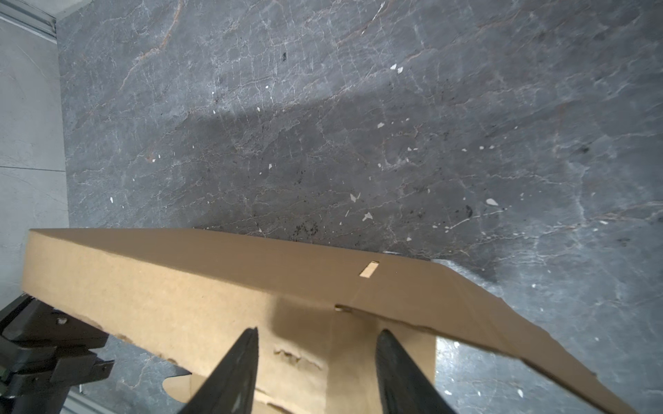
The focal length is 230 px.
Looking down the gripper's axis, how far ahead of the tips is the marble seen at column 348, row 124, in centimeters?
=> The marble seen at column 348, row 124: 20.2 cm.
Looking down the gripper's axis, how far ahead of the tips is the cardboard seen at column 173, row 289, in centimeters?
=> The cardboard seen at column 173, row 289: 3.1 cm.
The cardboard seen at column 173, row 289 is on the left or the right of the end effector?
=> Looks like left.
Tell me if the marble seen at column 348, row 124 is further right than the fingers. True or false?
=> true
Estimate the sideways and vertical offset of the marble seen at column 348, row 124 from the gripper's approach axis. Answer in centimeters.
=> Move the gripper 3.7 cm right and 5.0 cm up.
